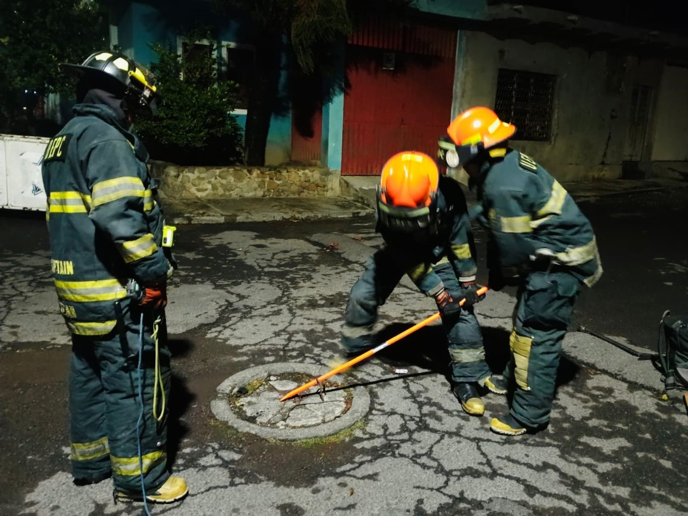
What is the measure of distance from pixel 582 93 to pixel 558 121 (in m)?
1.20

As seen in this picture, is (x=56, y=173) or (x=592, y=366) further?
(x=592, y=366)

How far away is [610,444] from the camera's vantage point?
123 inches

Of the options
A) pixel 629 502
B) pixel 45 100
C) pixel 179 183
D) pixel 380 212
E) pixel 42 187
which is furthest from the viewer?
pixel 45 100

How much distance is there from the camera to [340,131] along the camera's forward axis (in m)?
11.6

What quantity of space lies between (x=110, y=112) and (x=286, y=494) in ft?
6.23

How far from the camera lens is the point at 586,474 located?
2.85m

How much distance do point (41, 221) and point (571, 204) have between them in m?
7.76

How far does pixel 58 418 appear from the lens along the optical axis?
3225 mm

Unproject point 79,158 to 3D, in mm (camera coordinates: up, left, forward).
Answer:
(403, 1076, 2270)

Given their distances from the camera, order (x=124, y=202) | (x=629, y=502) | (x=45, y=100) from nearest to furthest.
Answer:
(x=124, y=202) < (x=629, y=502) < (x=45, y=100)

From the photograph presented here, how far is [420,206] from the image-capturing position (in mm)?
3043

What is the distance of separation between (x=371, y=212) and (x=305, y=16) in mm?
3491

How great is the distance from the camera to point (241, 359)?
13.2 feet

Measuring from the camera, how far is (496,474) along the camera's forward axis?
111 inches

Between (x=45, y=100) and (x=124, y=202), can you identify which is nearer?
(x=124, y=202)

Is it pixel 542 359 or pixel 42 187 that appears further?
pixel 42 187

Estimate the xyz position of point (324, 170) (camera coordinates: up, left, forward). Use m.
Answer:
(1.78, 0.40, 11.39)

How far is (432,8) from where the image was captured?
11.6 metres

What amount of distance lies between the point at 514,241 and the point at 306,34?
7427 mm

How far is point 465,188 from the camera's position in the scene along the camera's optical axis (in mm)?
11719

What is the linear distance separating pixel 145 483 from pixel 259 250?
4.75 m

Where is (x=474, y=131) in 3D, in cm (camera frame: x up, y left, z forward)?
(68, -71, 302)
